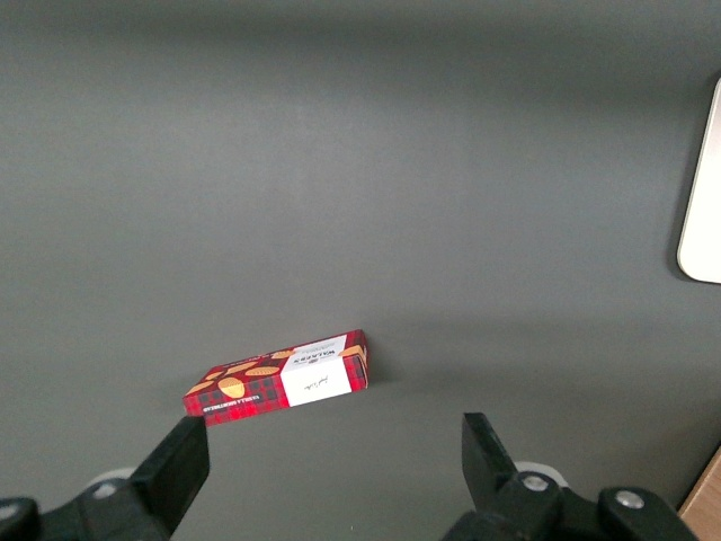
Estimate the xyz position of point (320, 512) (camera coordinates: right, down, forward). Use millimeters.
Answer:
(-60, 328, 605)

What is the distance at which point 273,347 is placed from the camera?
56.3 cm

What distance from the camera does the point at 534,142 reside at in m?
0.513

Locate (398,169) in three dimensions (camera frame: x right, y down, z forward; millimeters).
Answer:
(41, -128, 523)

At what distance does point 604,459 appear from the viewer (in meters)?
0.581

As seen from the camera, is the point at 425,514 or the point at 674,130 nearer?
the point at 674,130

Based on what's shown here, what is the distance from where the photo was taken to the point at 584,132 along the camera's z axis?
51.0 centimetres

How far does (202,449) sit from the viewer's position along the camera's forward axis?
0.134m

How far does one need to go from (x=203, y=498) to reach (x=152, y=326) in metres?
0.284

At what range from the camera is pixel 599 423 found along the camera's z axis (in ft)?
1.871

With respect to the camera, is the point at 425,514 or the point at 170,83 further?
the point at 425,514

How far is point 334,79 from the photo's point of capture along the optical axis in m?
0.509

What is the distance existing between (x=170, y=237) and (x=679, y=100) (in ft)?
2.053

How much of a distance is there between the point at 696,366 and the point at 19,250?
872 mm

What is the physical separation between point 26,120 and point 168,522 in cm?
60.3

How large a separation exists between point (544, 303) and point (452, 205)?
6.69 inches

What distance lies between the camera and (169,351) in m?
0.566

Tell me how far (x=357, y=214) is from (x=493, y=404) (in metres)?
0.309

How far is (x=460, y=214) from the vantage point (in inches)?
20.83

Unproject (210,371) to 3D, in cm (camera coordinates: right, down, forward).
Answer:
(-19.6, 12.1, 55.5)
